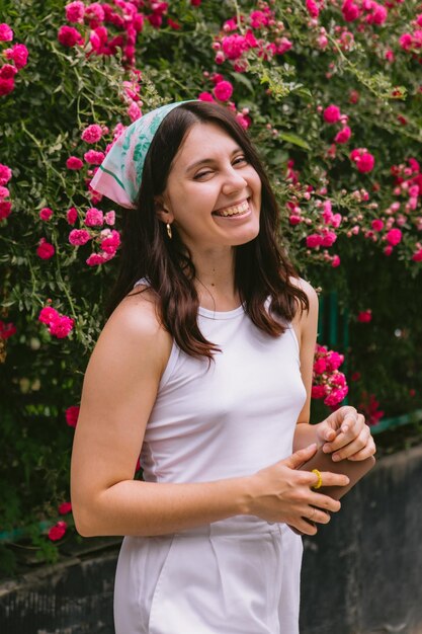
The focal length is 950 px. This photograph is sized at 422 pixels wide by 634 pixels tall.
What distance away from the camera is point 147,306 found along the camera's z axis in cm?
194

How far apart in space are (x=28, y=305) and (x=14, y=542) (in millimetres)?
961

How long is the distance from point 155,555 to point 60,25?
1514mm

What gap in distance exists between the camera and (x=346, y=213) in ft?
11.1

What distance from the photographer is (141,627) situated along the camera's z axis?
198cm

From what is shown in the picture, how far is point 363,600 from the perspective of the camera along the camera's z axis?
4.12 meters

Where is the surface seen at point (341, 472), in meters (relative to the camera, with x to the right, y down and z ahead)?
(0.26, 0.31, 1.90)

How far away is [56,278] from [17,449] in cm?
73

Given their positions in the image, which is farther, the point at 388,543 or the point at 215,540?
the point at 388,543

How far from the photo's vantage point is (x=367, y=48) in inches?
140

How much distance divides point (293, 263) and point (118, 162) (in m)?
1.04

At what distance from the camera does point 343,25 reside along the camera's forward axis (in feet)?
11.4

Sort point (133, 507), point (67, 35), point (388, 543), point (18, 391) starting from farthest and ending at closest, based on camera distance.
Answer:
1. point (388, 543)
2. point (18, 391)
3. point (67, 35)
4. point (133, 507)

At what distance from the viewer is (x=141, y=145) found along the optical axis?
2043 millimetres

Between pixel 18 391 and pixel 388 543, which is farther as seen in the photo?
pixel 388 543

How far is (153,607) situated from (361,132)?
212 cm

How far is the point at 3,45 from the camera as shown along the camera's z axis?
2568 mm

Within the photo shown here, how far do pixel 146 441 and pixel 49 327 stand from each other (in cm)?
58

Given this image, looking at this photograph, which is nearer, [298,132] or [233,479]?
[233,479]

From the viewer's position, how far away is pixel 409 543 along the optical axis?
171 inches

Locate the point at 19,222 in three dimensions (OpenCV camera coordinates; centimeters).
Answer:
(-53, -26, 262)

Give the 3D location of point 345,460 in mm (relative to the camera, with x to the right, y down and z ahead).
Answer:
(268, 286, 1902)

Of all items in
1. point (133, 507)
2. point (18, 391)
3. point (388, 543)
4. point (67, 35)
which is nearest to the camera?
point (133, 507)
